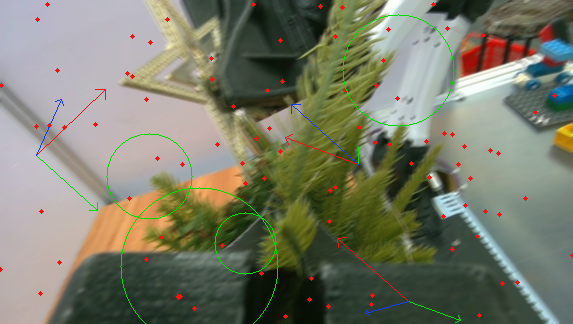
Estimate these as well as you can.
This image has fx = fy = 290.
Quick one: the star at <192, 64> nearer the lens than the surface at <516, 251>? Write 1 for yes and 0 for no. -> 1
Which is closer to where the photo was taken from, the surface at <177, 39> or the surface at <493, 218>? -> The surface at <177, 39>
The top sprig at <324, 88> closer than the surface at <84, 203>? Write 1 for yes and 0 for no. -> 1
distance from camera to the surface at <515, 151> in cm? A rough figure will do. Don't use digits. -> Fifty-nine centimetres
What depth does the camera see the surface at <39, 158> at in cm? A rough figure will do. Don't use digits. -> Seventy centimetres
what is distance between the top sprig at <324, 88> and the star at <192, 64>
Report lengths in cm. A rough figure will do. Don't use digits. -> Five centimetres
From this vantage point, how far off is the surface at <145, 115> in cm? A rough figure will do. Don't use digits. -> Seventy-four centimetres
